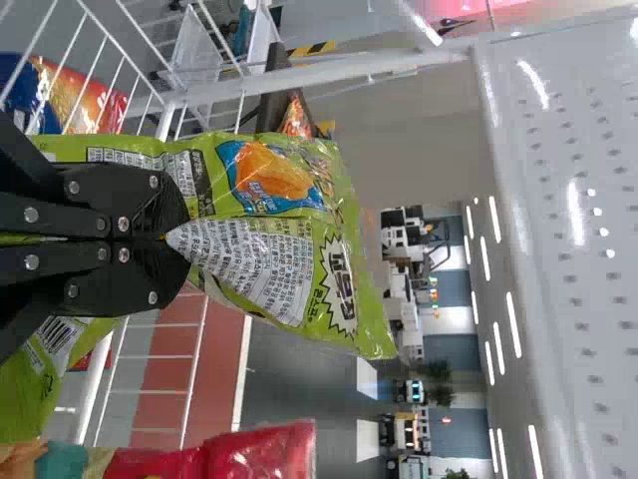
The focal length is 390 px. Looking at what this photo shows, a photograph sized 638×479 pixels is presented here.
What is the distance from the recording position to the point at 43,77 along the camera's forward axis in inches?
13.82

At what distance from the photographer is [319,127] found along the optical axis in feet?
6.481

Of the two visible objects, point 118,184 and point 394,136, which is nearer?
point 118,184

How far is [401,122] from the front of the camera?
1.835m

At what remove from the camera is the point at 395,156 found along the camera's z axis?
203.4 centimetres

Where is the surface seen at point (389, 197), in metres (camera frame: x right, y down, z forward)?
(0.391, -0.239, 2.344)

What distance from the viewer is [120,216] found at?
129 millimetres

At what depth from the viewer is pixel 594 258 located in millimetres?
268

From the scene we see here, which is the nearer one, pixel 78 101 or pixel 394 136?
pixel 78 101

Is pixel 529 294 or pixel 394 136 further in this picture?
pixel 394 136

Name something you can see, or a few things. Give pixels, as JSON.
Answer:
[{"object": "green bag", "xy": [265, 260]}]

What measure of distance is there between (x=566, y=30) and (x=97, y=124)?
454 millimetres

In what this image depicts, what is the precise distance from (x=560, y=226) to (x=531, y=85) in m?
0.139

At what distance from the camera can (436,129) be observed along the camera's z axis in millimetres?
1846

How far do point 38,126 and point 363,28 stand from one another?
221.9 cm

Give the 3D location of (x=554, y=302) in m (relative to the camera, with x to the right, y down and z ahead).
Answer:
(0.155, 0.044, 0.262)

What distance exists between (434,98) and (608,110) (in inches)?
63.44

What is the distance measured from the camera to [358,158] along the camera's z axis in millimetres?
2083
